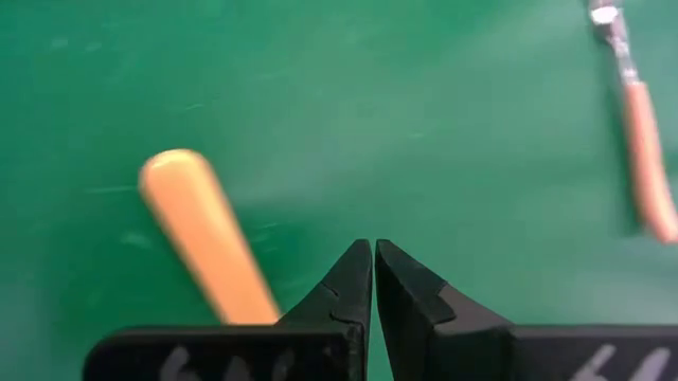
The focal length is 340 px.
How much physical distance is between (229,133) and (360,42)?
71mm

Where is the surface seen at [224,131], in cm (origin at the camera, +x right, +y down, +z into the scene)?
(-4.5, -2.3, 13.0)

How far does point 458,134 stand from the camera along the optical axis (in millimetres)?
178

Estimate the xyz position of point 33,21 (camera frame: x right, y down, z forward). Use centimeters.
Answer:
(-9.4, -5.3, 10.4)

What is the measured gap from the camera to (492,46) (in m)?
0.184

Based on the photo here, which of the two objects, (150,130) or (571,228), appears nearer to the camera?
(150,130)

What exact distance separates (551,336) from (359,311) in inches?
1.31

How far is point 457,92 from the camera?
17.6cm

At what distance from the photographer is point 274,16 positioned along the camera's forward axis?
0.441 feet

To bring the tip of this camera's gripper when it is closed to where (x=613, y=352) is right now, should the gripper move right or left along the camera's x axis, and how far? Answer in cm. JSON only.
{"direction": "right", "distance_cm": 1.8}

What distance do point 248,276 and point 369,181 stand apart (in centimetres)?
6.7

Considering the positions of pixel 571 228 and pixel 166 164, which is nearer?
pixel 166 164

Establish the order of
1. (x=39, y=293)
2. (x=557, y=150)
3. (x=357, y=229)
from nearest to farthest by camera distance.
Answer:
(x=39, y=293), (x=357, y=229), (x=557, y=150)

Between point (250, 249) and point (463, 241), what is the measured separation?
113 millimetres

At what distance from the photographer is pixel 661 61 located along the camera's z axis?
0.841ft

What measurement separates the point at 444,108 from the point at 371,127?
1.73 inches

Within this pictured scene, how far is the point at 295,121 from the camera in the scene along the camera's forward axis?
14.1 cm

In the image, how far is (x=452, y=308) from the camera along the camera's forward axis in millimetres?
63

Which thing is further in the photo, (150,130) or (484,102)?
(484,102)

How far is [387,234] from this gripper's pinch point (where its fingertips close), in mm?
55

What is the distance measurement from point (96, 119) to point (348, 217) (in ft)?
0.328

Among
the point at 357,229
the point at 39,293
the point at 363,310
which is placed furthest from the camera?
the point at 357,229

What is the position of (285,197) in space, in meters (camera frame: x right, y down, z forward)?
(-0.023, 0.002, 0.141)

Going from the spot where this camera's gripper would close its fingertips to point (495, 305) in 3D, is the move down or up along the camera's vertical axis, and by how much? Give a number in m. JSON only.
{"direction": "down", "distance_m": 0.046}

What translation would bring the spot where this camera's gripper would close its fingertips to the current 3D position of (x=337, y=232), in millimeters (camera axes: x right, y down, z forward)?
(-12, -2, 42)

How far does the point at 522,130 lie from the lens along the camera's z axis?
0.651ft

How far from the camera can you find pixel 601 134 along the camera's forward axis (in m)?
0.231
